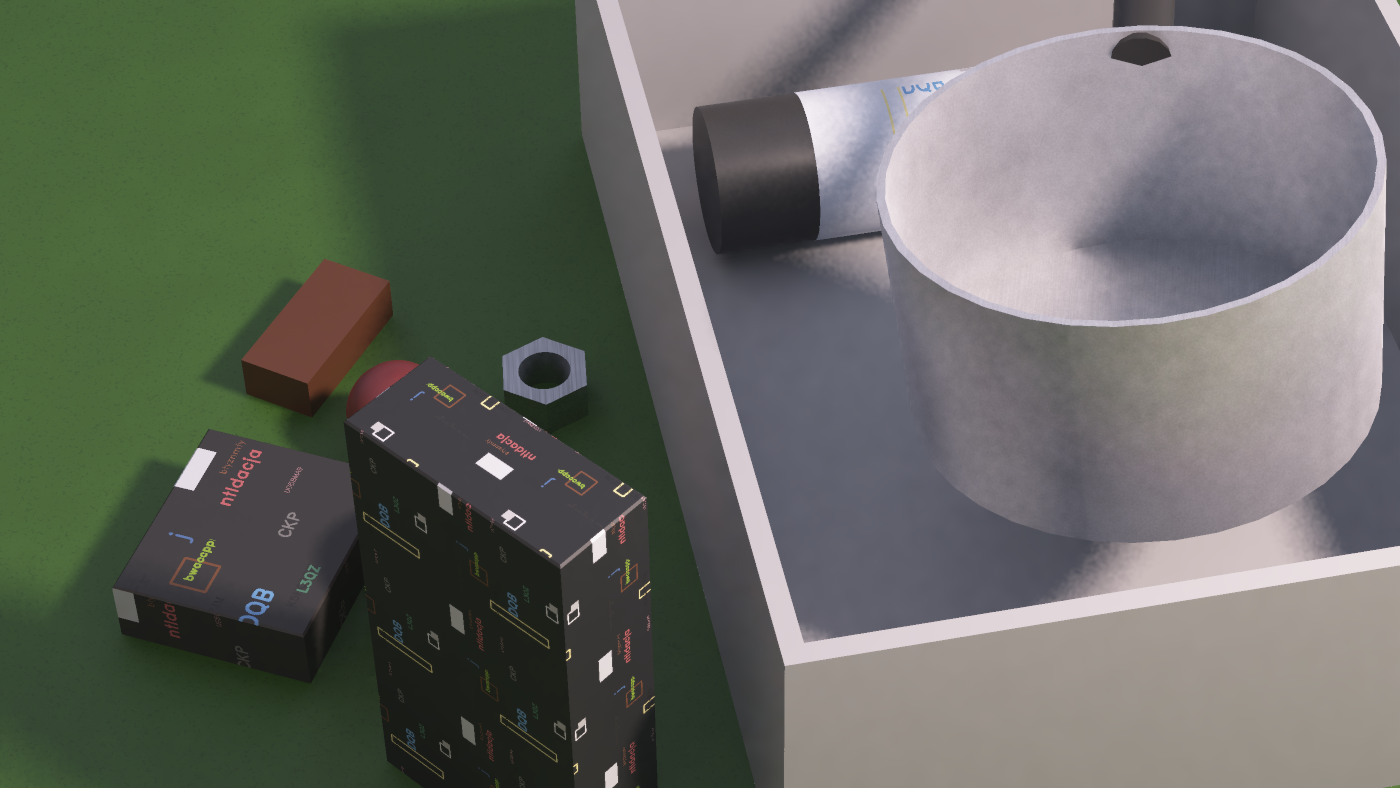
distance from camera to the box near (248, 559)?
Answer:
123 centimetres
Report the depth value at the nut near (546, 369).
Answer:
132 centimetres
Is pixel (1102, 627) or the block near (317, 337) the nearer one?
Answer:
pixel (1102, 627)
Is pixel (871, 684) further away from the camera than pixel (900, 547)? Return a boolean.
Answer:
false
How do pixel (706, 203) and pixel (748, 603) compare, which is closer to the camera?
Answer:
pixel (748, 603)
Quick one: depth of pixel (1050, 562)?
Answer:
126 centimetres
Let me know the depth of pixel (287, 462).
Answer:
126 centimetres
